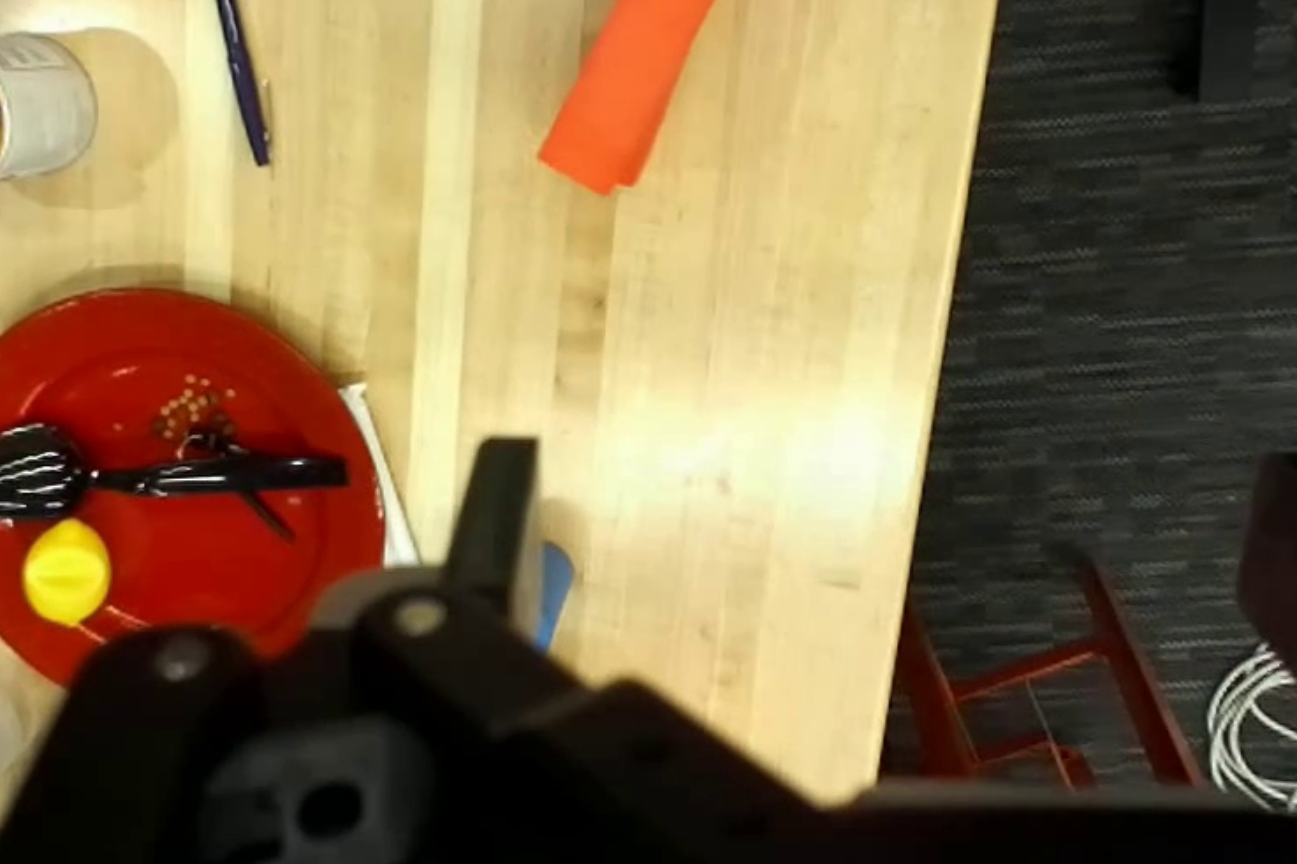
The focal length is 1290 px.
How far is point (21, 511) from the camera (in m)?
0.720
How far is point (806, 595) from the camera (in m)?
0.738
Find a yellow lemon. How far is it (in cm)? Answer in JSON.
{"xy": [64, 572], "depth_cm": 71.7}
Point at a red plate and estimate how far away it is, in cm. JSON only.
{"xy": [102, 370], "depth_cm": 72.3}
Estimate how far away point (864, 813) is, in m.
0.084
